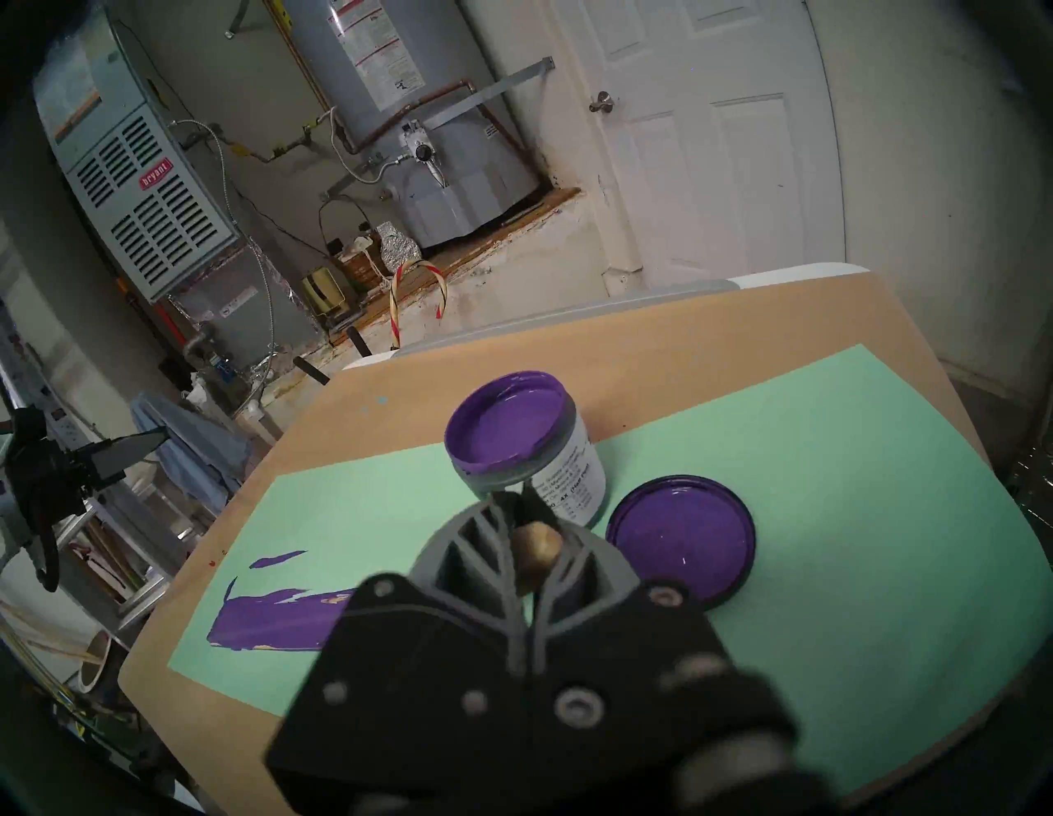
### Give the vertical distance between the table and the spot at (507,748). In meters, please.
around 0.139 m

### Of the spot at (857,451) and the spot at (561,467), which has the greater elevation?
the spot at (561,467)

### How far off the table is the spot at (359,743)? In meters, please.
around 0.147 m

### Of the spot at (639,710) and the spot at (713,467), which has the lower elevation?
the spot at (713,467)

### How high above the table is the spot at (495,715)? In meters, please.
around 0.138 m

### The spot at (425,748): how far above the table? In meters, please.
around 0.144 m

